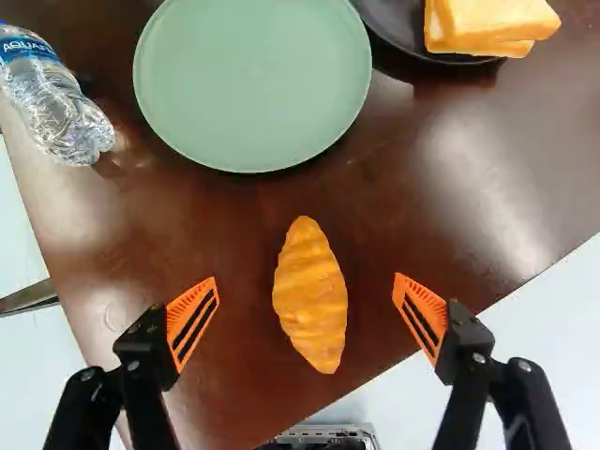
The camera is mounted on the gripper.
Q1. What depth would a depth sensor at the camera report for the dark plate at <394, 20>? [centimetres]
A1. Approximately 26.0 centimetres.

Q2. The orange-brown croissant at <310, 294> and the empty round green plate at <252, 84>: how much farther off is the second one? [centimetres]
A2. 6.1 centimetres.

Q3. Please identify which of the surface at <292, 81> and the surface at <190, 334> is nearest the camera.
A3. the surface at <190, 334>

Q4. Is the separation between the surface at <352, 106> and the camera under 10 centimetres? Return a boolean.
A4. False

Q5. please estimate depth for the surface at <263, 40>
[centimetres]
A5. About 25.2 centimetres.

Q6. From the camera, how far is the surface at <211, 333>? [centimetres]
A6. Somewhere near 22.4 centimetres.

